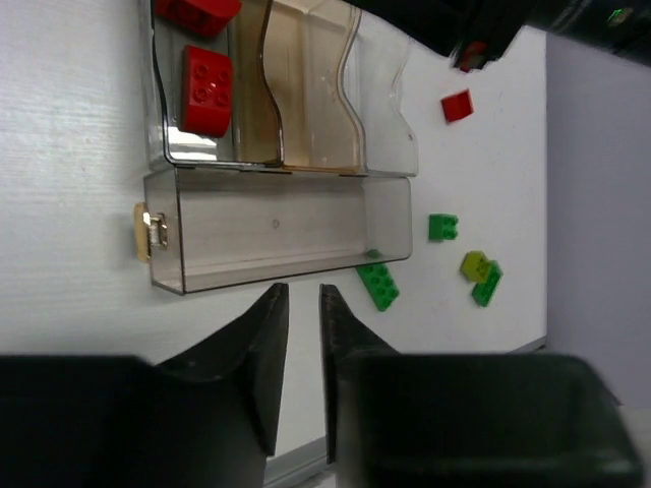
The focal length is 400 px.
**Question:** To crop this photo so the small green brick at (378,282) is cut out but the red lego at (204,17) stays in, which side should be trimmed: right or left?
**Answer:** Right

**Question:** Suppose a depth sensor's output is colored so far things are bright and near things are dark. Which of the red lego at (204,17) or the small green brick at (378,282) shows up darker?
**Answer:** The red lego

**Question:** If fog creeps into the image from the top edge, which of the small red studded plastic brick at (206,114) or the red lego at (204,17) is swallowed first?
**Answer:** The red lego

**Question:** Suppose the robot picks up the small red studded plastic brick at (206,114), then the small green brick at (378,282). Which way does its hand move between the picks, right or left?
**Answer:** Right

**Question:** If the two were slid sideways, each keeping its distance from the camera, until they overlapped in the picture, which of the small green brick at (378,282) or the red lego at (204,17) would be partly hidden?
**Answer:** The small green brick

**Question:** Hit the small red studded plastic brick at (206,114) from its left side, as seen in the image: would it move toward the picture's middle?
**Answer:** Yes

